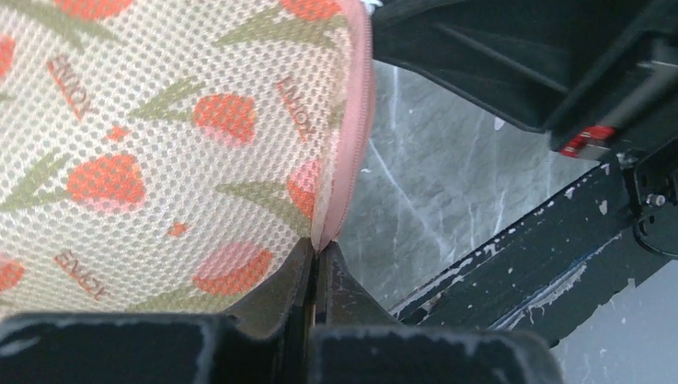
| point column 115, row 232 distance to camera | 5.1 inches |
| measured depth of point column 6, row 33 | 5.0 inches |
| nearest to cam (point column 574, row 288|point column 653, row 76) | Point column 653, row 76 |
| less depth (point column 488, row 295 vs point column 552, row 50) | Point column 552, row 50 |
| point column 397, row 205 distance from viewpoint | 9.8 inches |
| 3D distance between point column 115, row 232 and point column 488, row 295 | 9.7 inches |
